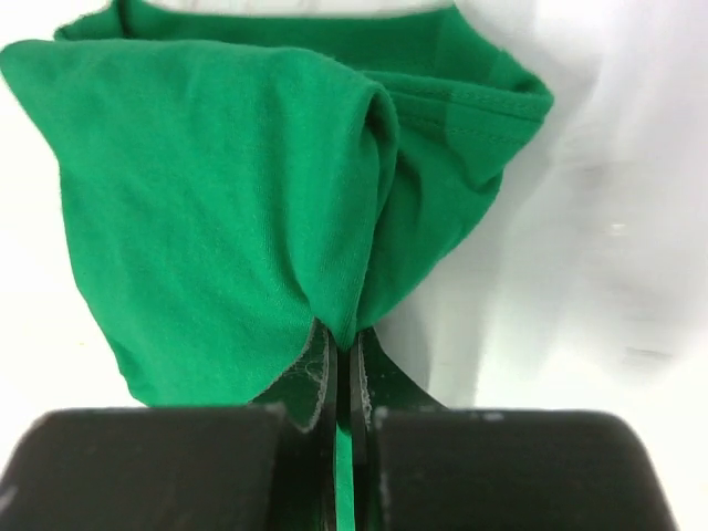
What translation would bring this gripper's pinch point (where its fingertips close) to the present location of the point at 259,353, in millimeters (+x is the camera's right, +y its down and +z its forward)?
(-33, 12, 16)

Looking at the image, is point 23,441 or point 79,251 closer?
point 23,441

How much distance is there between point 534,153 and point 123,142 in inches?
5.96

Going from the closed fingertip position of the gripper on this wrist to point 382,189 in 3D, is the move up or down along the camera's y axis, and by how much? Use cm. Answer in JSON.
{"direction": "up", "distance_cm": 4.4}

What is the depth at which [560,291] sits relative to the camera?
152 mm

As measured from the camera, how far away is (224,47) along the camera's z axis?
0.141m

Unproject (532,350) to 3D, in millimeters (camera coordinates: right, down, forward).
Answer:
(69, 32, 163)

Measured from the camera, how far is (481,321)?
168mm

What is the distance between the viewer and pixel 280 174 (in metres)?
0.136

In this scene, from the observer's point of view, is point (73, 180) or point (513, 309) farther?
point (73, 180)

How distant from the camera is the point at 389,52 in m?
0.147

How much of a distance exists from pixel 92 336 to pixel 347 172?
0.842ft

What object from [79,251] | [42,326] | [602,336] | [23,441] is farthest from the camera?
[42,326]

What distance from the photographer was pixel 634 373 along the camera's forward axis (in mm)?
151

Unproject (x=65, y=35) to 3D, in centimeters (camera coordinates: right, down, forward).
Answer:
(-13.2, -10.7, 19.8)

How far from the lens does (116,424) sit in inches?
1.30

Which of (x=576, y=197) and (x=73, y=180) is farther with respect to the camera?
(x=73, y=180)

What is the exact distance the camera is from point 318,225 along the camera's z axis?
12.4 centimetres

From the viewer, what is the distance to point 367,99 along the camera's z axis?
0.113 m

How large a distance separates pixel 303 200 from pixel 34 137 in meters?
0.208

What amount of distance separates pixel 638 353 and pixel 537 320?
3.4cm

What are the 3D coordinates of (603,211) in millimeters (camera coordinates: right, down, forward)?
(81, -18, 138)

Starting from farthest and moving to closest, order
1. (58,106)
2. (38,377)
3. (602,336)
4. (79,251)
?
(38,377) → (79,251) → (58,106) → (602,336)

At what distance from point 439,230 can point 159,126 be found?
0.106 m

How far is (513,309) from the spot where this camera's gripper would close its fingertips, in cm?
6.4

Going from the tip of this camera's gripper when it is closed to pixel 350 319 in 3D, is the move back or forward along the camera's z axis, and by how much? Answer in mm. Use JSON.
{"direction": "back", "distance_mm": 26}

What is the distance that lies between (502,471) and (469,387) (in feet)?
0.522
